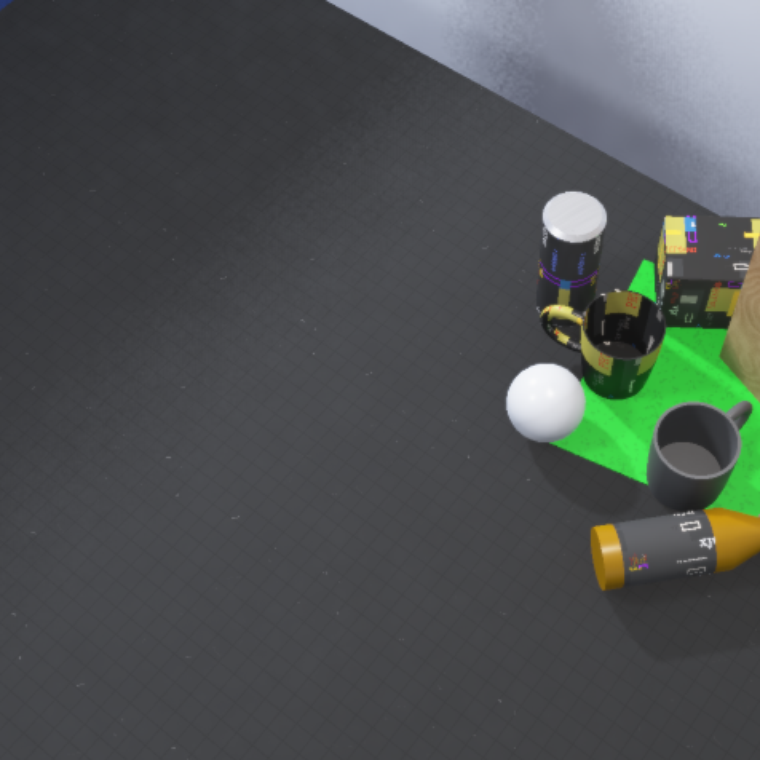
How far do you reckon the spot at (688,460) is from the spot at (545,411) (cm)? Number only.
13.6
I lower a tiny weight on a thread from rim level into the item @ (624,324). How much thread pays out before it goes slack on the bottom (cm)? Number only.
7.1
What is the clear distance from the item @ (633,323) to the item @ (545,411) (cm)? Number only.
1.6
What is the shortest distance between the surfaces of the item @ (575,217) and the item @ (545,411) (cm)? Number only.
6.7
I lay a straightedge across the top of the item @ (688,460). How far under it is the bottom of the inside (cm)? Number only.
6.1
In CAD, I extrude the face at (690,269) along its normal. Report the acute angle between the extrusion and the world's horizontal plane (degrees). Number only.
90
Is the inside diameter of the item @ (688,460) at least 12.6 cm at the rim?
Nope.
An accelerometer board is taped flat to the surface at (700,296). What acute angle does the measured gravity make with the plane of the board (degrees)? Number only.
0
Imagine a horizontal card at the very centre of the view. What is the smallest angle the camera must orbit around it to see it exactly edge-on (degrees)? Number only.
59
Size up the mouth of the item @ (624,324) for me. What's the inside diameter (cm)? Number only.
6.7
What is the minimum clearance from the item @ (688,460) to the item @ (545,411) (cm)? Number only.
6.1
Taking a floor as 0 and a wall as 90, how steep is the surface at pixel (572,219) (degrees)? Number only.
0
